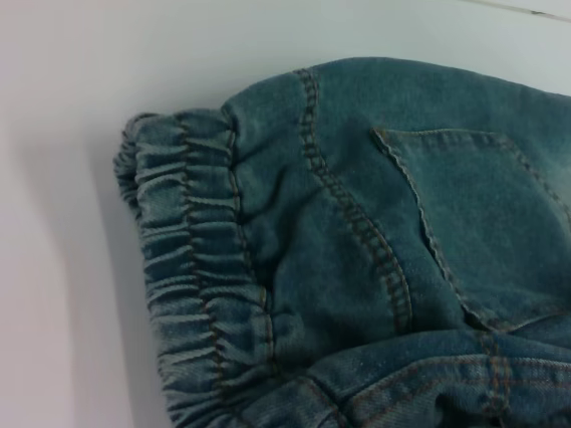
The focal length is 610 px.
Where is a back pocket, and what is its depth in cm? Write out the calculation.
Pixel: (500, 232)
Endpoints: (453, 130), (542, 316)
Size in pixels = √((542 − 453)² + (316 − 130)²) = 206 px
Real size ≈ 11.0 cm
Depth = focal length × real size / size in pixels = 610 × 11.0 / 206 = 32.6 cm
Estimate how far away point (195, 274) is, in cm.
22.6
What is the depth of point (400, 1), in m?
0.399
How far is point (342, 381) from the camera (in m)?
0.213
